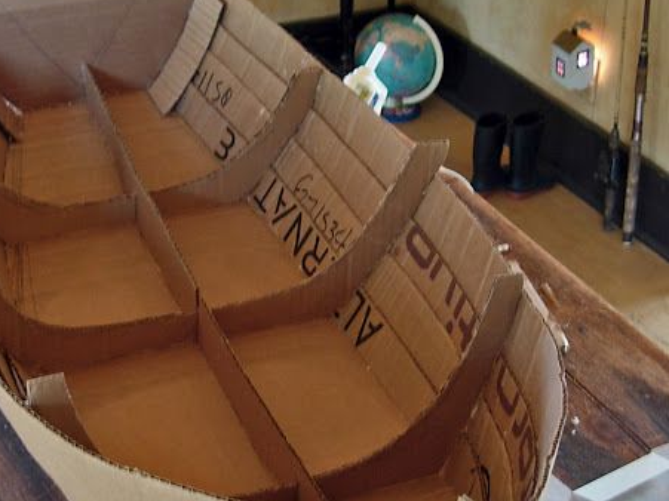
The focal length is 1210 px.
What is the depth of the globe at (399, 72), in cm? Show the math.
Endpoints: (399, 11), (399, 120)
Actual size ~ 34.8 cm
Size in the image = 120 - 11 = 109 px
Depth = focal length * actual size / size in the image = 1210 * 34.8 / 109 = 386.3 cm
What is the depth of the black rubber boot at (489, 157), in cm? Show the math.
Endpoints: (492, 112), (484, 193)
Actual size ~ 24.0 cm
Size in the image = sqrt((492 - 484)**2 + (193 - 112)**2) = 81 px
Depth = focal length * actual size / size in the image = 1210 * 24.0 / 81 = 358.5 cm
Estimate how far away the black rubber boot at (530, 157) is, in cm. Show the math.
Endpoints: (522, 113), (530, 192)
Actual size ~ 23.4 cm
Size in the image = sqrt((530 - 522)**2 + (192 - 113)**2) = 79 px
Depth = focal length * actual size / size in the image = 1210 * 23.4 / 79 = 358.4 cm
